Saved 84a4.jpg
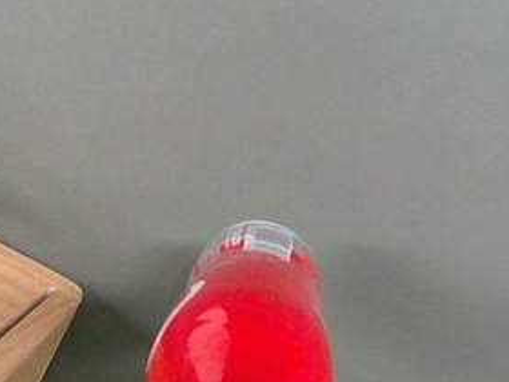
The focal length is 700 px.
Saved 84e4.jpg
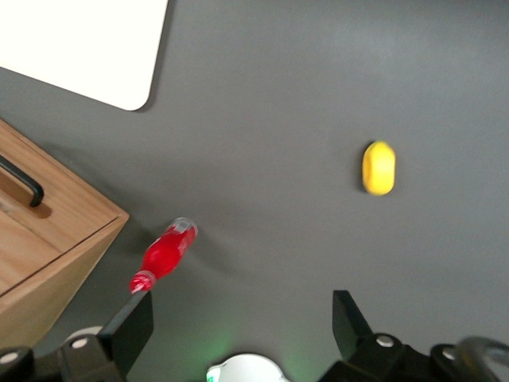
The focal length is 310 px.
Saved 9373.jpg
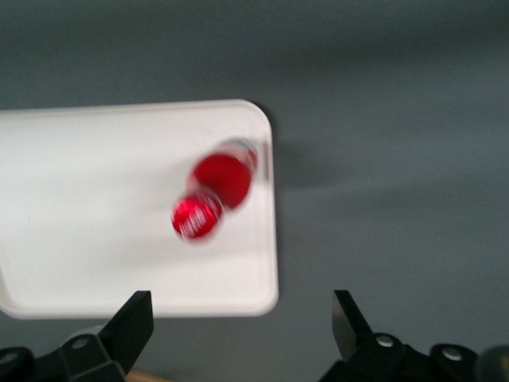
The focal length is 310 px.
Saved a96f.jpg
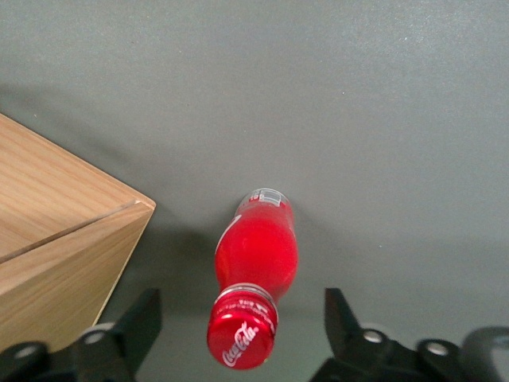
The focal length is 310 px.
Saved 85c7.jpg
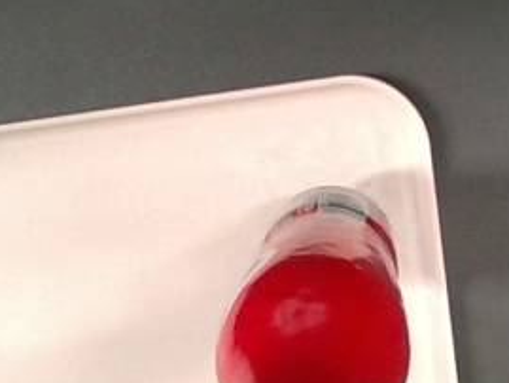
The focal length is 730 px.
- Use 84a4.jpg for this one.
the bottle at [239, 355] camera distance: 7 inches
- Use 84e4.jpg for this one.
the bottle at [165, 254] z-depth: 18 inches
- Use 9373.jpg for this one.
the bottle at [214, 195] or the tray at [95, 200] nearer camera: the bottle
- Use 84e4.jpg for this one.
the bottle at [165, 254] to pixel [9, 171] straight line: 10 inches
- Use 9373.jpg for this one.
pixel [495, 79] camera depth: 12 inches
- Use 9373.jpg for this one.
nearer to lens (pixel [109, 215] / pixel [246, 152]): pixel [246, 152]
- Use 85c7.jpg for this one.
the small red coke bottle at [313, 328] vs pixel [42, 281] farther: pixel [42, 281]
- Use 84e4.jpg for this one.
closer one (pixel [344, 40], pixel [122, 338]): pixel [122, 338]
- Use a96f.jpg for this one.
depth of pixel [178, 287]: 12 inches
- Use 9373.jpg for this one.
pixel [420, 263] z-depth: 15 inches
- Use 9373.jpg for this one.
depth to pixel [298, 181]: 14 inches
